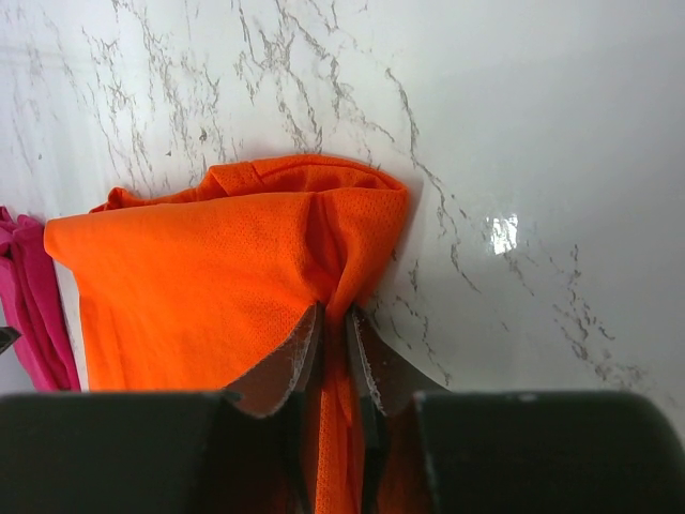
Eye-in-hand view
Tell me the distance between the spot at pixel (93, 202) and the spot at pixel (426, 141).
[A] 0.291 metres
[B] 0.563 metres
[A]
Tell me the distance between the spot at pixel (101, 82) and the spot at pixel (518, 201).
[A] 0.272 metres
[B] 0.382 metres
[A]
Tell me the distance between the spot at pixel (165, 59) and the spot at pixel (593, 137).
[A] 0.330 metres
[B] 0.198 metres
[B]
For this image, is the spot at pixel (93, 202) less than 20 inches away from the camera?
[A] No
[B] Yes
[B]
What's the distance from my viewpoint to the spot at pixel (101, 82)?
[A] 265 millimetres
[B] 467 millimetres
[A]
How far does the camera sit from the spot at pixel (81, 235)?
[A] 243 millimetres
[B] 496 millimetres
[A]
